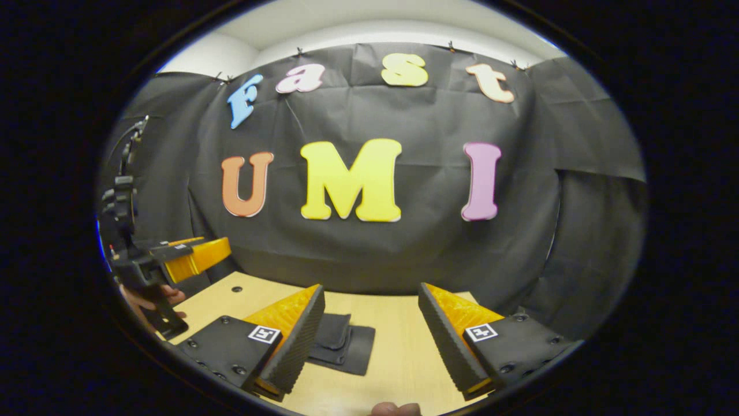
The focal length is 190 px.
the spot at <435, 168> → the folded jeans seen at <342, 342> length (m) = 0.681
the folded jeans seen at <342, 342> depth (from camera) (m) = 0.406
the spot at <302, 120> range from camera (m) = 0.593
true distance the spot at <302, 120> to the spot at <247, 156> (m) = 0.298
Distance (the spot at <218, 203>, the spot at <270, 151>) (m) = 0.409
camera depth of the spot at <428, 230> (m) = 0.602
